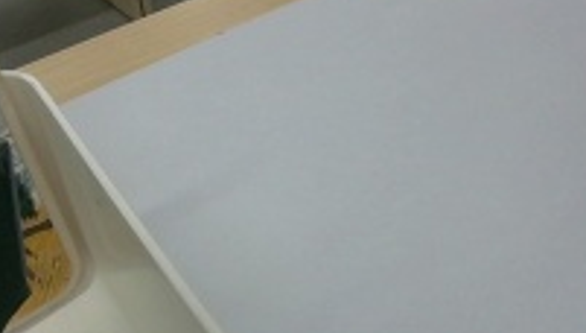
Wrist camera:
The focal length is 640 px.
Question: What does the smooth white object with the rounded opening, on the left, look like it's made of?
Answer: Plastic, it seems

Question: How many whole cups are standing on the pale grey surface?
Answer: None

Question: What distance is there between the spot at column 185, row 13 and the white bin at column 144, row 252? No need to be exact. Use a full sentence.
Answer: From the spot at column 185, row 13 to the white bin at column 144, row 252 it is 371 millimetres.

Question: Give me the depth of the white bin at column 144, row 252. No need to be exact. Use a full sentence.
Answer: Looking through the camera, the white bin at column 144, row 252 is about 176 millimetres away.

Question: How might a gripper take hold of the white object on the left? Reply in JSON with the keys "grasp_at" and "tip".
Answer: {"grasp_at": "the thin upper rim", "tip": "close gently so the thin wall doesn't bend"}

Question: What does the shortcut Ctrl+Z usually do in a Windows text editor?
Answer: Undoes the last action

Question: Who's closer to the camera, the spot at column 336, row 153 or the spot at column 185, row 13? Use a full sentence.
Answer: Of the spot at column 336, row 153 and the spot at column 185, row 13, the shallower in depth is the spot at column 336, row 153.

